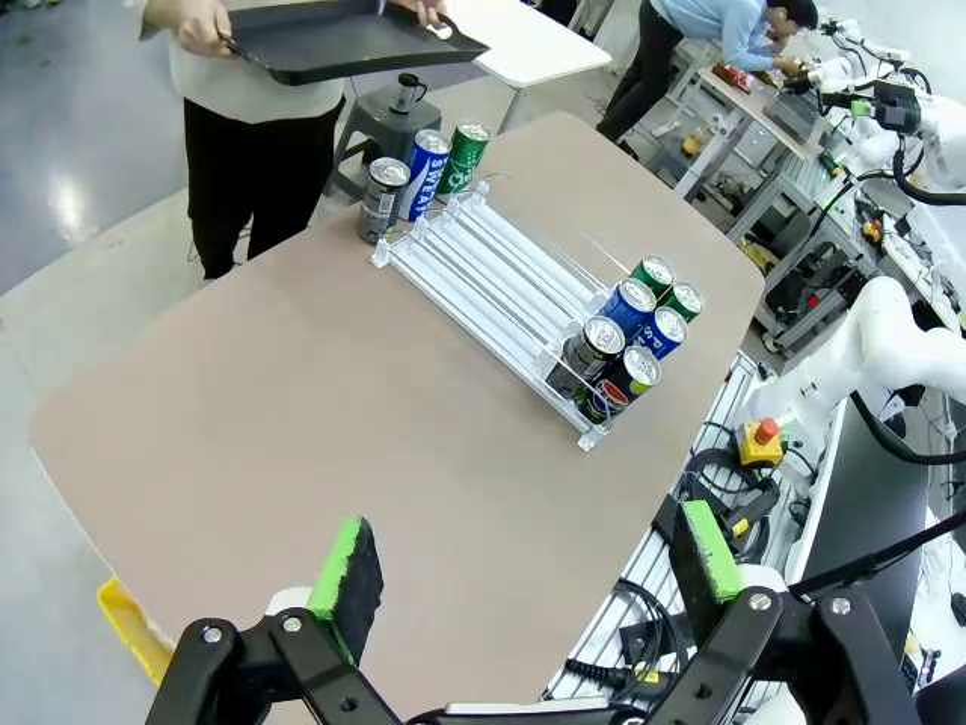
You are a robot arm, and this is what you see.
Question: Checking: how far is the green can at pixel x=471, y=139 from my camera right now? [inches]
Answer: 28.7 inches

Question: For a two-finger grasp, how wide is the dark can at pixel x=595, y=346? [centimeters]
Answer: 5.4 centimeters

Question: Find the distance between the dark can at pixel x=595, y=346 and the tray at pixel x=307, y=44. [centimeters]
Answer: 56.5 centimeters

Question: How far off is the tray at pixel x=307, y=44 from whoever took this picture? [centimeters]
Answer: 64.0 centimeters

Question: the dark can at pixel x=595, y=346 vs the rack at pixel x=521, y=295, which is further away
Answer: The rack

